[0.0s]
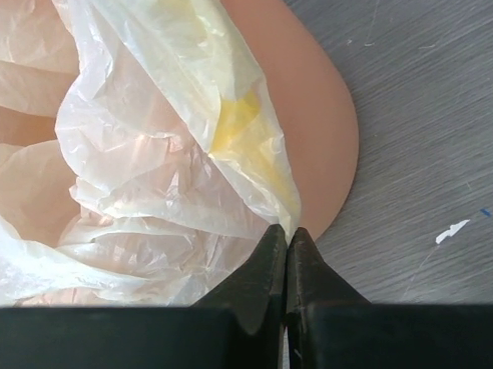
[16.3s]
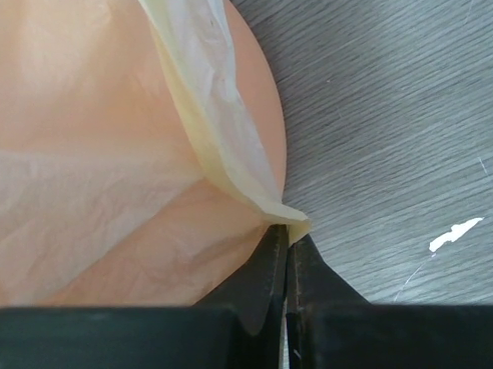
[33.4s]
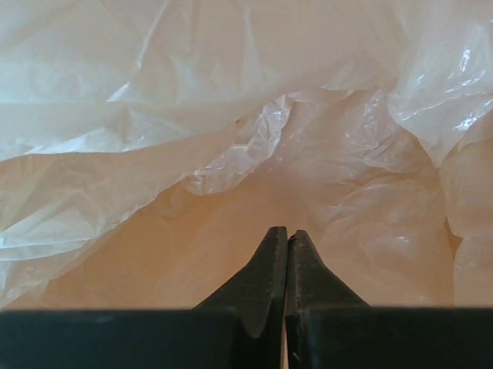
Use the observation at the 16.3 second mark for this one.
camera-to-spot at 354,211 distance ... 8.6 in.
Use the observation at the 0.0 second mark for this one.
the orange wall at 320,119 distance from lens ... 11.5 in.
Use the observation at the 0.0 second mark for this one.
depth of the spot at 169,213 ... 6.9 in.
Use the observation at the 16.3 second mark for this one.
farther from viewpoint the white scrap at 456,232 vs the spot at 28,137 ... The spot at 28,137.
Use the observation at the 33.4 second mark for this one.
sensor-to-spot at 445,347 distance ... 1.2 in.
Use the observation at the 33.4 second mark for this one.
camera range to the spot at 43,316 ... 1.4 in.
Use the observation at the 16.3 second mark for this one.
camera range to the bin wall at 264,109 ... 8.3 in.
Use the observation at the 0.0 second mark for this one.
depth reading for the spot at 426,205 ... 12.5 in.
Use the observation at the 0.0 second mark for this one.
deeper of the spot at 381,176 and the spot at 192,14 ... The spot at 381,176.
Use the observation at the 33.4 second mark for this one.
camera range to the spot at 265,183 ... 8.4 in.
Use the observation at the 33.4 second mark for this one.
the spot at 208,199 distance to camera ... 8.6 in.
